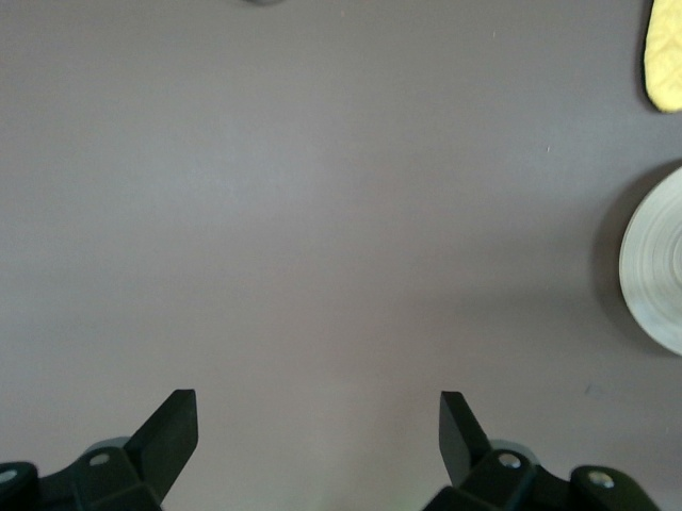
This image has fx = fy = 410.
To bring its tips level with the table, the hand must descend 48.0 cm.
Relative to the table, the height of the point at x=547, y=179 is 0.0 cm.
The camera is 63.4 cm above the table.
